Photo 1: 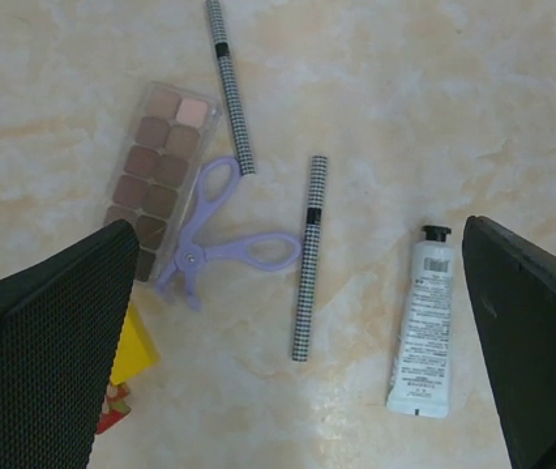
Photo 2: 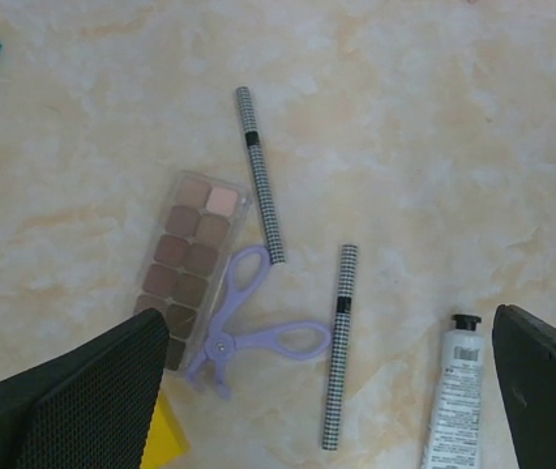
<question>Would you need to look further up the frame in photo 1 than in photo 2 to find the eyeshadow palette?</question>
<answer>yes</answer>
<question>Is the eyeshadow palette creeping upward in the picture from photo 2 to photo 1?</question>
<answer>yes</answer>
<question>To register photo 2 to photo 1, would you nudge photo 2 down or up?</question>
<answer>up</answer>
